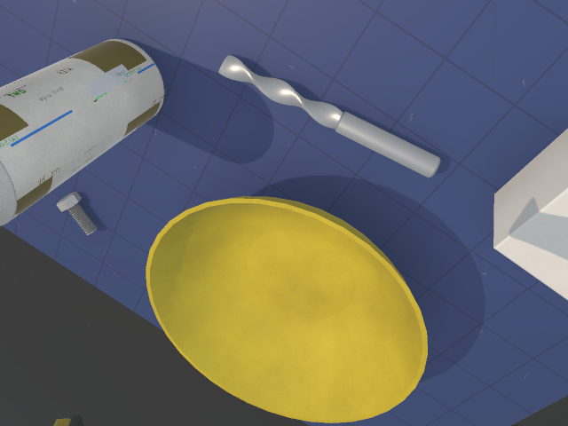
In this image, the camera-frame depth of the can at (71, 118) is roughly 24.7 cm.
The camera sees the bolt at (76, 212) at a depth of 39.6 cm.
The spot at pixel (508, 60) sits 24.7 cm from the camera.
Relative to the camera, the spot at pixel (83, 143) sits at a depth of 25.5 cm.
